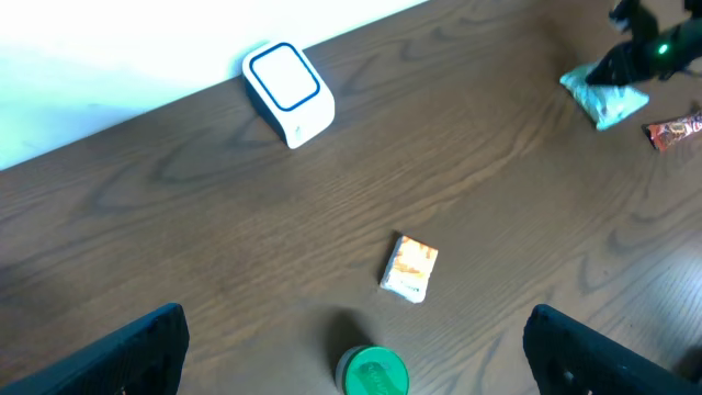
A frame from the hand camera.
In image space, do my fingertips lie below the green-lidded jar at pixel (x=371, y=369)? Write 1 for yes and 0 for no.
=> 0
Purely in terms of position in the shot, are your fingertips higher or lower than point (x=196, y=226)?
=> lower
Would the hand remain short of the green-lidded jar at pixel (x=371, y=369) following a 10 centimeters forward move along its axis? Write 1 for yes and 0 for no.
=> 1
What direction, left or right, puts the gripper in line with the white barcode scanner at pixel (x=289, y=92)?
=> left
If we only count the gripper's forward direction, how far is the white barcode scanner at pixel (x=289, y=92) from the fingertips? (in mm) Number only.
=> 422
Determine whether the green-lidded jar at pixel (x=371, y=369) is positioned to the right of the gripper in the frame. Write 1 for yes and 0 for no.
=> 1
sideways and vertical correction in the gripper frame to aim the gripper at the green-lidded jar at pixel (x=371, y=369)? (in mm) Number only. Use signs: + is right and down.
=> 18, 240
